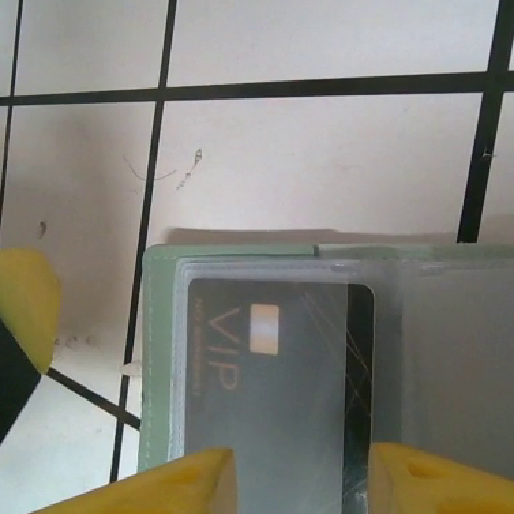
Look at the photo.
Along the image's horizontal axis, which side of the card holder at [160, 352] do the jaws fall on?
right
Using the card holder at [160, 352] as the anchor, say whether the VIP card at [262, 366] is right or left of it in the image.
right
Would the fingertips stop short of the card holder at [160, 352] with the gripper advancing 3 centimeters? Reply YES or NO.
YES
